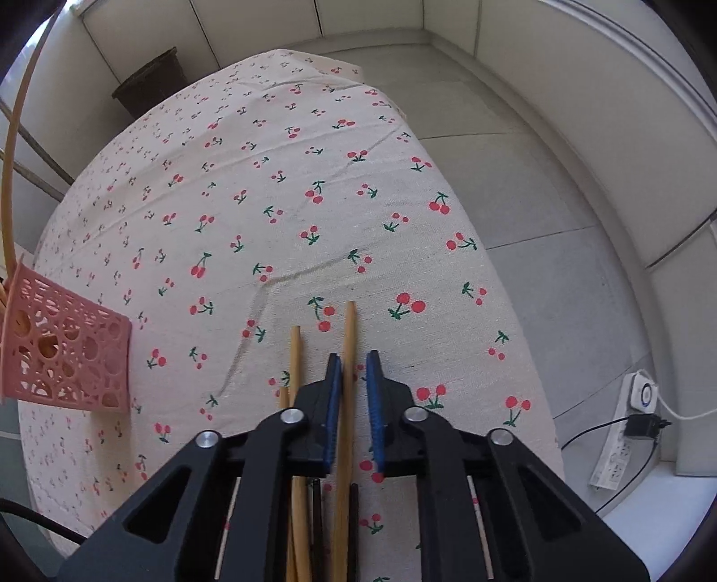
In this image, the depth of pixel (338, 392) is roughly 0.095 m.
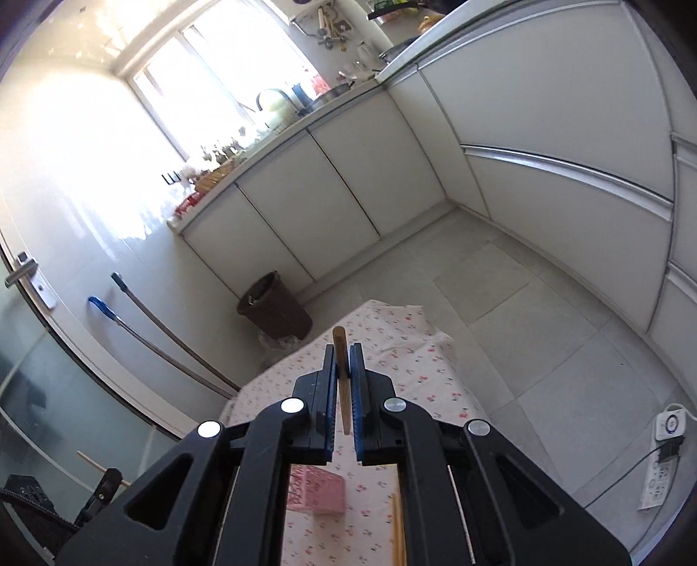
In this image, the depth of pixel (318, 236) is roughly 1.272 m.
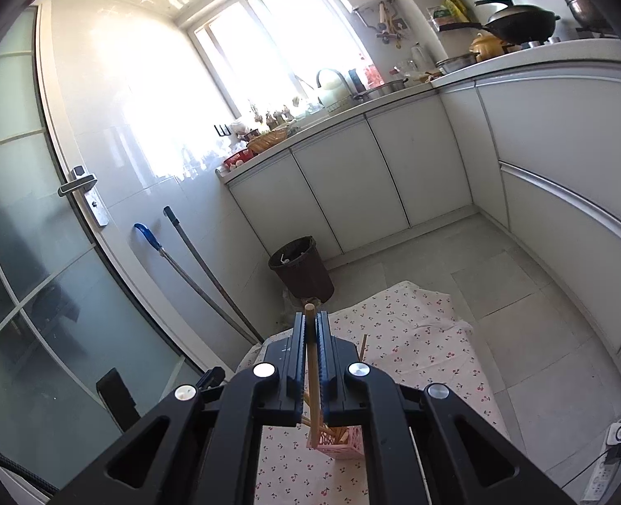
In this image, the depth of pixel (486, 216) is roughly 1.104 m.
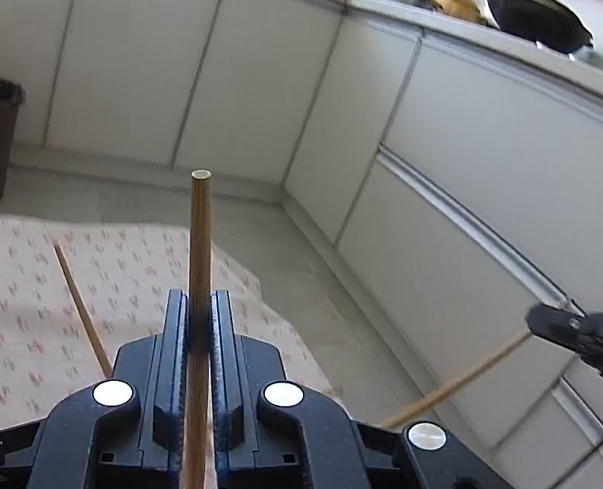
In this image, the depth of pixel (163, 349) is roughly 0.096 m.
